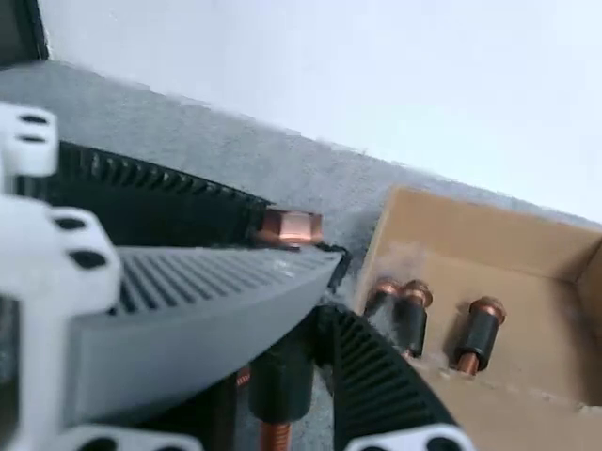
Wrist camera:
Q: distance from the spot at pixel (515, 382) to the black sleeve at pixel (280, 381)? A rough figure will do. Tell me briefly.
A: approx 18 cm
Q: Say which is more distant from the camera: the spot at pixel (545, 141) or the black sleeve at pixel (280, 381). Tell me briefly.
A: The spot at pixel (545, 141), by depth.
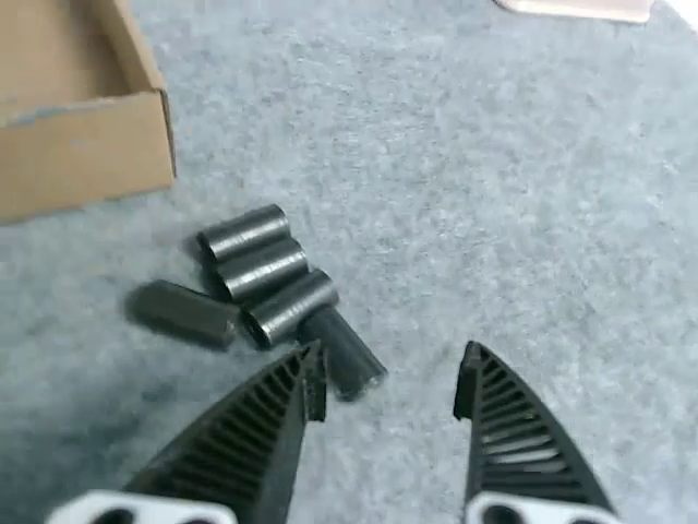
Q: distance from the spot at pixel (140, 373) to the box at pixel (76, 143)? A rough figure will do. Tell me briefly.
A: approx 9 cm
Q: Say which is more distant from the camera: the spot at pixel (41, 321) or the spot at pixel (187, 230). Tell me briefly.
A: The spot at pixel (187, 230), by depth.
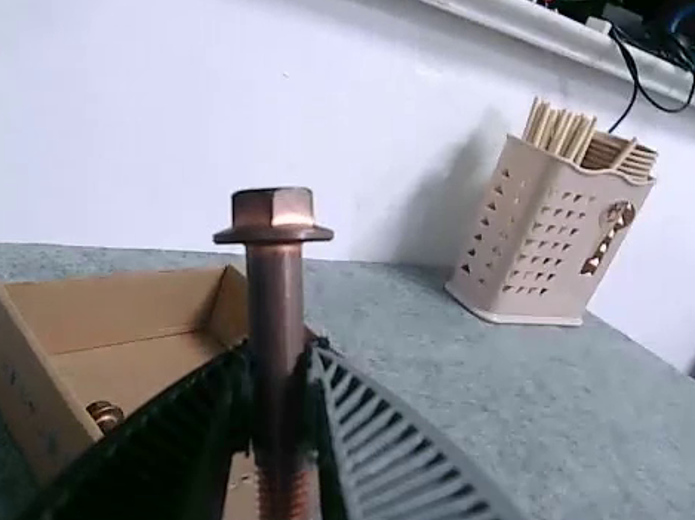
Q: distance from the upright bolt at pixel (273, 332) to the spot at pixel (605, 350)? A rough figure will do. Tell me briefly.
A: approx 62 cm
Q: Say which is more distant from the camera: the spot at pixel (602, 511) or the upright bolt at pixel (273, 332). Tell me briefly.
A: The spot at pixel (602, 511), by depth.
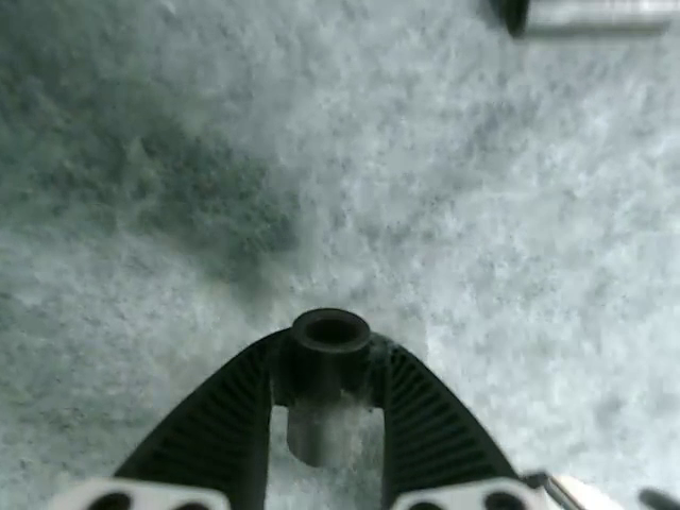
Q: distance from the spot at pixel (45, 310) to the spot at pixel (562, 116)? A rough figure will do. Tell me briefly.
A: approx 17 cm
